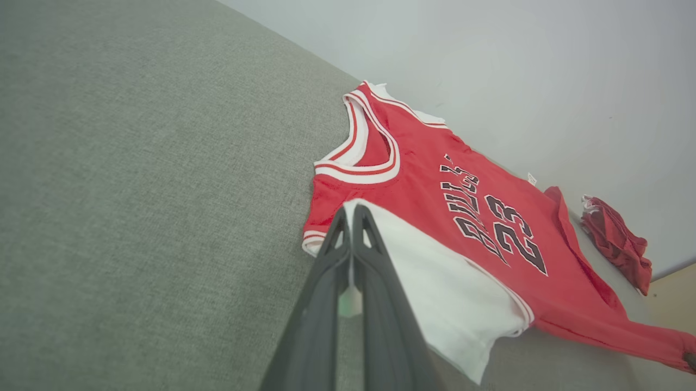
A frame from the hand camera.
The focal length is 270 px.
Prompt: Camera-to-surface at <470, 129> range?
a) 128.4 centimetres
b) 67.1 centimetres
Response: b) 67.1 centimetres

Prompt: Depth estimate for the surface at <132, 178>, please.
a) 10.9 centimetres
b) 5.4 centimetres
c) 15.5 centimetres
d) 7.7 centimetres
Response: c) 15.5 centimetres

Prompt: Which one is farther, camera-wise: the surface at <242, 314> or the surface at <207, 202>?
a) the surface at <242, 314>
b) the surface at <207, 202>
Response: b) the surface at <207, 202>

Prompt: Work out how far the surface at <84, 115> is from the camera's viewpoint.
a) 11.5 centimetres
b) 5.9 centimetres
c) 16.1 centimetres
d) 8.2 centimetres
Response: c) 16.1 centimetres

